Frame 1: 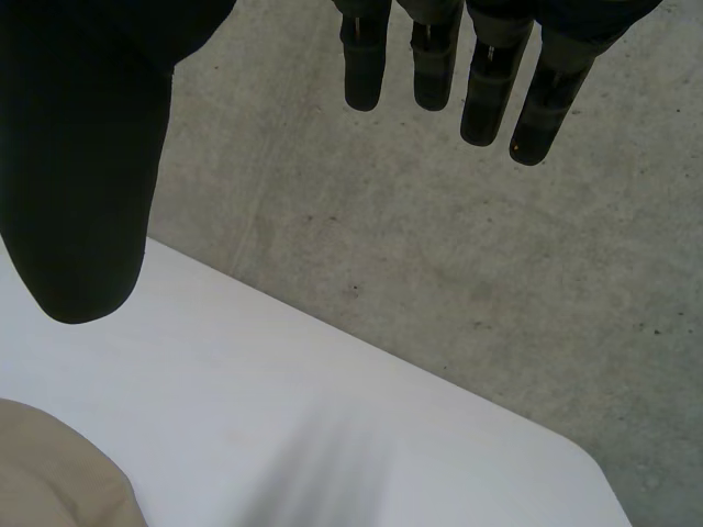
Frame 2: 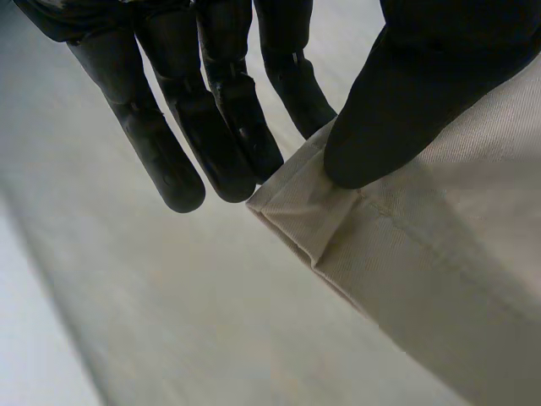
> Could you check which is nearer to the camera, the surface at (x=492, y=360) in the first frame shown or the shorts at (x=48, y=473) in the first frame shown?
the shorts at (x=48, y=473) in the first frame shown
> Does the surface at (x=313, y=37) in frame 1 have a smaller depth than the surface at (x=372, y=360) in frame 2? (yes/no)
no
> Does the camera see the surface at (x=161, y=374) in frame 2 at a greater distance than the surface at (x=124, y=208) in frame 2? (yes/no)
no
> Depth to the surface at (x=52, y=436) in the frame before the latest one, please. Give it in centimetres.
30.6 cm
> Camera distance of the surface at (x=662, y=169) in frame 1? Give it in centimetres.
58.3 cm
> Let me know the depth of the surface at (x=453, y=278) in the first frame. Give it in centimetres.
67.4 cm
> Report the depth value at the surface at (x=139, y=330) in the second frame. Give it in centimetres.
57.7 cm
